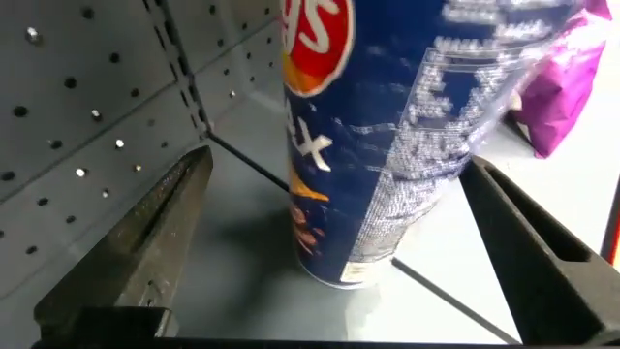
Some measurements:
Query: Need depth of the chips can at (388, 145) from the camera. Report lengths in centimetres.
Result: 8.2 centimetres from the camera.
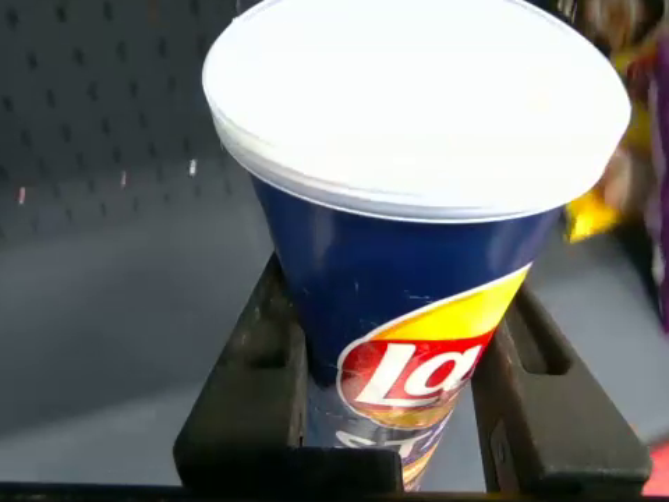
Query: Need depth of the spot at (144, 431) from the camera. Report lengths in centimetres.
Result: 26.6 centimetres from the camera.
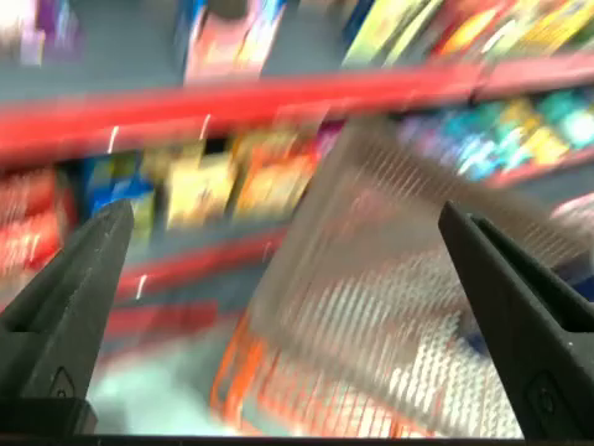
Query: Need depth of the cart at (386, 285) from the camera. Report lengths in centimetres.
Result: 55.1 centimetres from the camera.
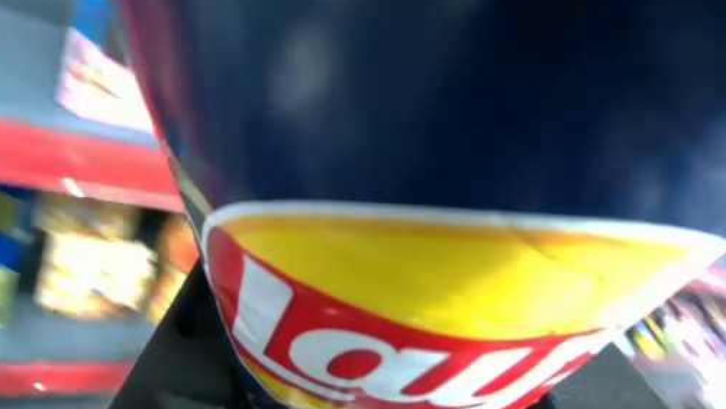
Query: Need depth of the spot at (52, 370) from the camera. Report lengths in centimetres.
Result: 57.8 centimetres from the camera.
